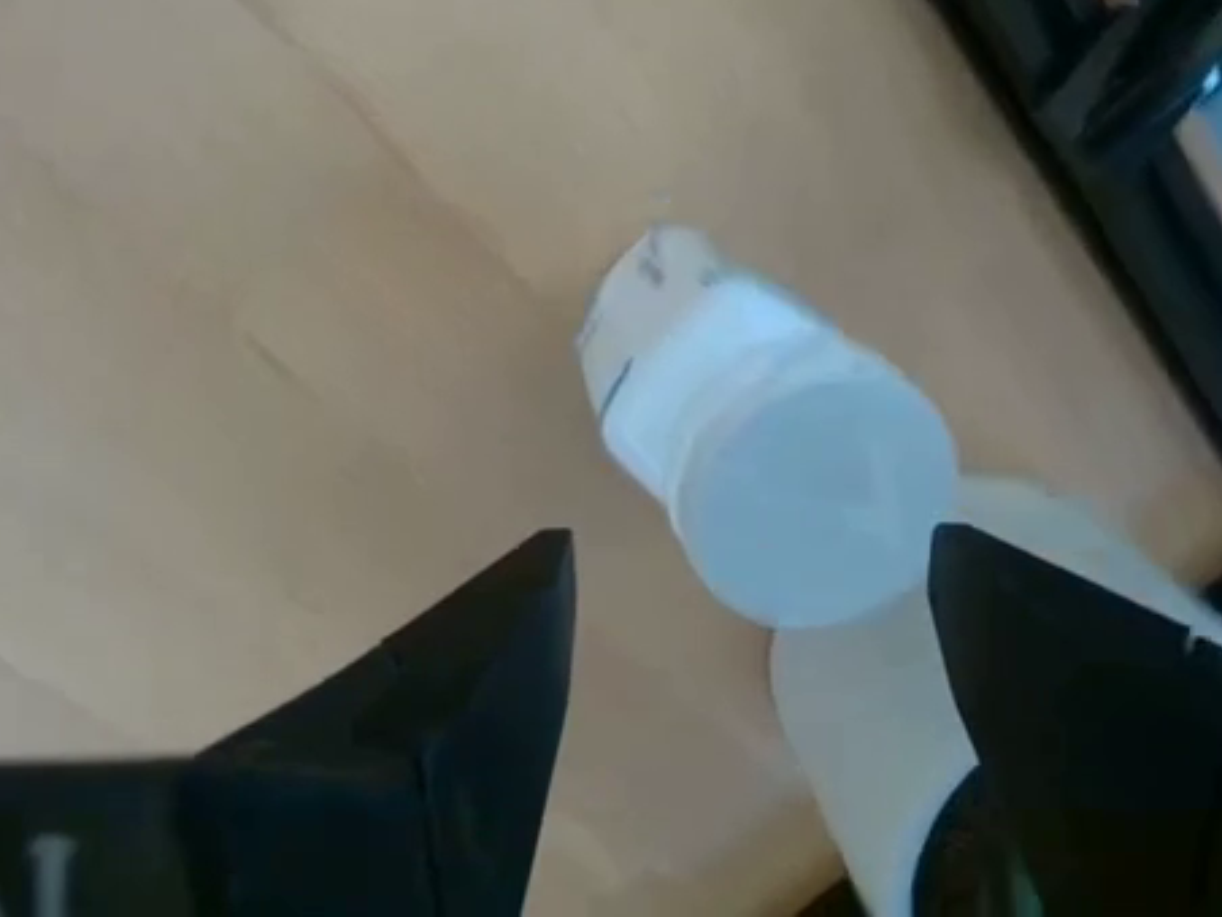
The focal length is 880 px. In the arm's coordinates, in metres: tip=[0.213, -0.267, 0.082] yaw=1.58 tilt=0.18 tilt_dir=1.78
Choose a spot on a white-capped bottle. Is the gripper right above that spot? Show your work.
White-capped bottle: at (766, 458)
Where the gripper would land: (756, 576)
Offset right in the image ≈ -0.002 m
Offset up in the image ≈ 0.019 m
Image right, in the arm's axes = (cos(yaw), sin(yaw)) = (cos(1.58), sin(1.58)) = (-0.009, 1.000)
Image up, in the arm's axes = (-sin(yaw), cos(yaw)) = (-1.000, -0.009)
Move = offset right × image right + offset up × image up = -0.002 × (-0.009, 1.000) + 0.019 × (-1.000, -0.009) = (-0.019, -0.002) m
New position = tip + move = (0.213, -0.267) + (-0.019, -0.002) = (0.194, -0.269) m
Length of the move = √((-0.019)² + (-0.002)²) = 0.019 m
Lined up (within 0.02 m)? 0.019 < 0.02, so yes
